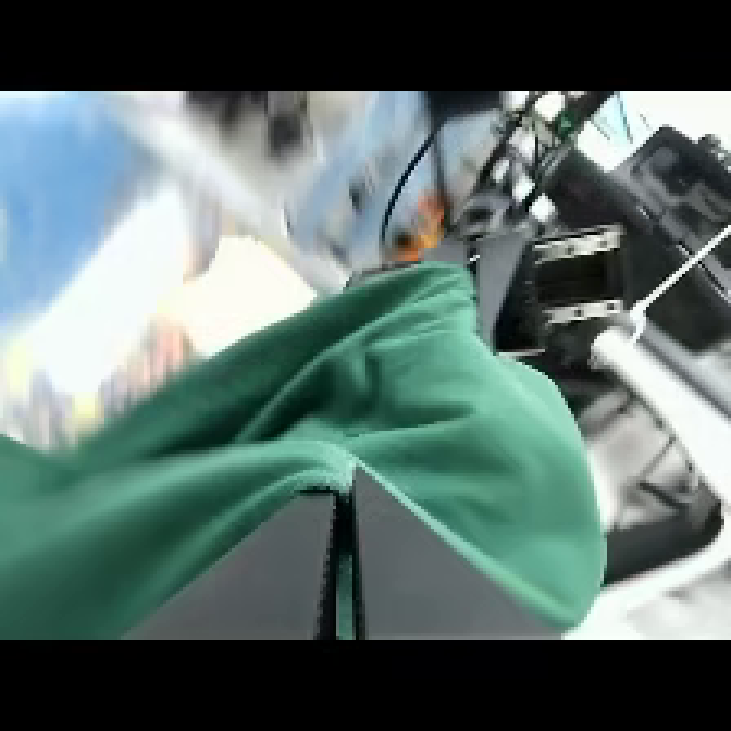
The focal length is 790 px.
**What's the depth to pixel (128, 168)?**
approximately 116.6cm

**i need the depth for pixel (70, 164)**
approximately 109.2cm

**Please report the distance between the lens and pixel (301, 295).**
approximately 120.0cm

**What's the depth to pixel (141, 236)?**
approximately 107.6cm

**I'd like the distance from the camera to pixel (37, 318).**
approximately 87.9cm

